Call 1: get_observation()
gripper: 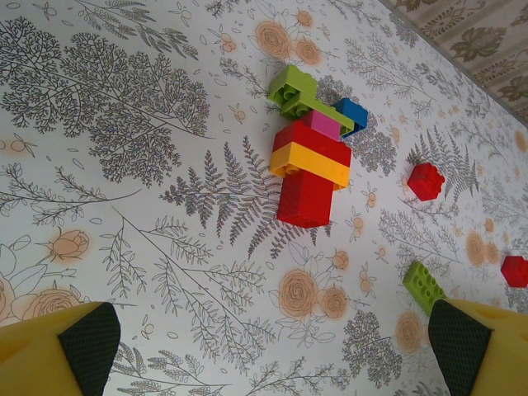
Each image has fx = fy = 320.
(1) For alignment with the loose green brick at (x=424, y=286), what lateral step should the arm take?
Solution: About 166 mm right, I think.
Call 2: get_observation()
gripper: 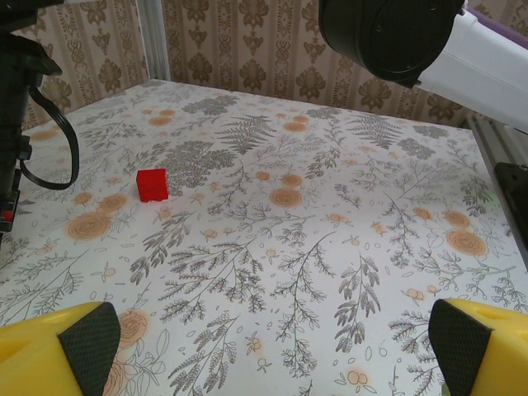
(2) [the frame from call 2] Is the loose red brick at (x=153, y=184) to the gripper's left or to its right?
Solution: Left!
